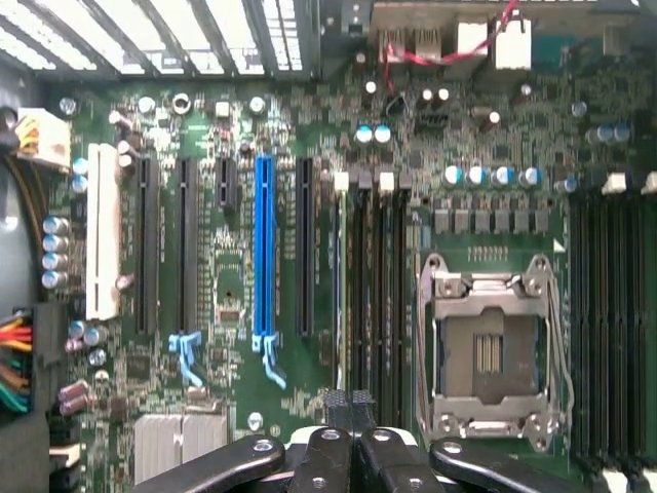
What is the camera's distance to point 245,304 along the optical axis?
0.214 meters

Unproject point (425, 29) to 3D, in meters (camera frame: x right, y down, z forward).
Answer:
(0.048, -0.110, 0.198)

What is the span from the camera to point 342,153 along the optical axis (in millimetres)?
215

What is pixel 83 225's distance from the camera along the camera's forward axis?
0.697 feet

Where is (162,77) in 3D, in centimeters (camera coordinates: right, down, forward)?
(-8.7, -9.2, 21.3)

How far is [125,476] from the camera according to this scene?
8.30 inches

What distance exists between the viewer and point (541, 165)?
0.708ft

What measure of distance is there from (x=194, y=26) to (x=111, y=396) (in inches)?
7.33

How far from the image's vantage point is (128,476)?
21.1 centimetres

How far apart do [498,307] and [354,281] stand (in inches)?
2.97

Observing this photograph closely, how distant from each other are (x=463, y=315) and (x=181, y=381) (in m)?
0.152

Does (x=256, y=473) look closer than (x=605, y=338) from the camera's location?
Yes

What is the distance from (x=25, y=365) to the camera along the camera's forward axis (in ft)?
0.617

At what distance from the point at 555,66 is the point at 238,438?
0.859 ft

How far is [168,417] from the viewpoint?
20.6 cm

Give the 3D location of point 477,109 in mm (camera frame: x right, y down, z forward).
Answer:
(79, -75, 213)

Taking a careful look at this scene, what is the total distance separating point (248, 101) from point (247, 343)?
0.423 ft

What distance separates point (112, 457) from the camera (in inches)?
8.31

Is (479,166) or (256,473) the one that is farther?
(479,166)

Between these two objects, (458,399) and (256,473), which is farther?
(458,399)

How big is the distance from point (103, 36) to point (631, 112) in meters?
0.268
